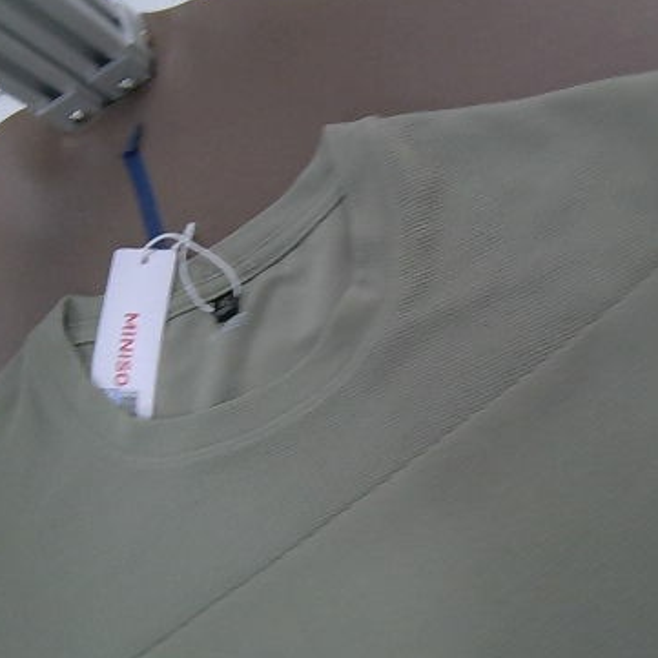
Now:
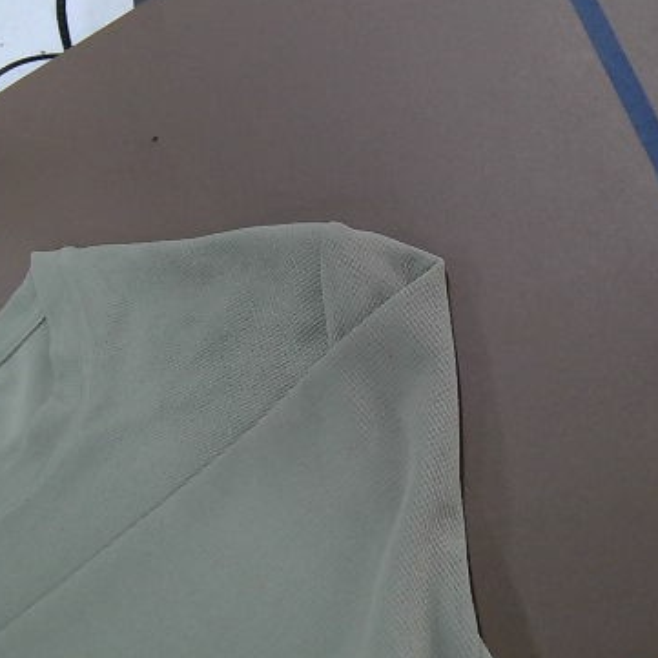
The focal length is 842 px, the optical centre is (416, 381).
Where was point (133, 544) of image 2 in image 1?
[466, 441]
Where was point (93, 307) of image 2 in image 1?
[399, 183]
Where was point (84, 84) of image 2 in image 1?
out of view
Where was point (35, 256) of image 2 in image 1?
[329, 129]
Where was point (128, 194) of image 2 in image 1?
[434, 56]
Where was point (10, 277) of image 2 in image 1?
[294, 156]
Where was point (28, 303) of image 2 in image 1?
[318, 183]
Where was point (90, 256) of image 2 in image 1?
[392, 127]
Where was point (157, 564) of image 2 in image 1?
[497, 463]
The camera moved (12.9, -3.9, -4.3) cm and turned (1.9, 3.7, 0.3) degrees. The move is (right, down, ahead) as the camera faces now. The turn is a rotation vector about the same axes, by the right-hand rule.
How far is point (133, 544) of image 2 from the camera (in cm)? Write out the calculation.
Same point in image 1: (466, 441)
Lens distortion: small
Without the rotation = (466, 441) rotated by (-1.9, -3.7, -0.3) degrees = (412, 469)
Parallax in x = 412 - 133 = 279 px
Pixels from centre = 412 - 416 = -4 px
Depth = (focal length * move right - pixels from centre * move ahead) / parallax = (842 * 12.9 - (-4) * (-4.3)) / 279 = (10861.8 - 17.2) / 279 = 10844.6 / 279 = 38.9 cm
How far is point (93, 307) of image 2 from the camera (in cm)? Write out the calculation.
Same point in image 1: (399, 183)
Lens distortion: small
Without the rotation = (399, 183) rotated by (-1.9, -3.7, -0.3) degrees = (344, 212)
Parallax in x = 344 - 93 = 251 px
Pixels from centre = 344 - 416 = -72 px
Depth = (focal length * move right - pixels from centre * move ahead) / parallax = (842 * 12.9 - (-72) * (-4.3)) / 251 = (10861.8 - 309.6) / 251 = 10552.2 / 251 = 42.0 cm
